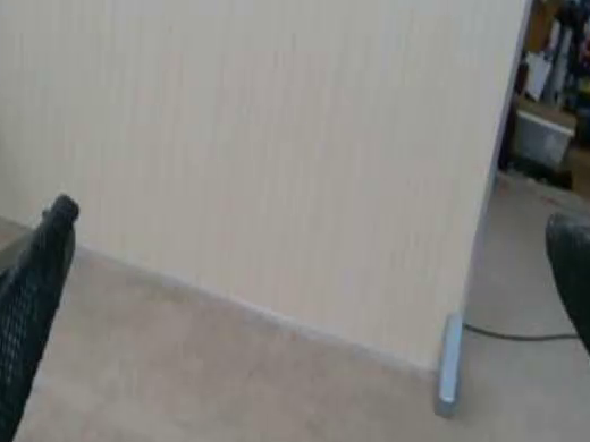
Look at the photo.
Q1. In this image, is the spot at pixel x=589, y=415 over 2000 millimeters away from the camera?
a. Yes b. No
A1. b

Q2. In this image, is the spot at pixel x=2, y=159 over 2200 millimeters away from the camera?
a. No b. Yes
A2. a

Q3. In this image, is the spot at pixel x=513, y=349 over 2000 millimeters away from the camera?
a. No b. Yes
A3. a

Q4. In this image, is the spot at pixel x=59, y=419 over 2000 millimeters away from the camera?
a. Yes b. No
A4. b

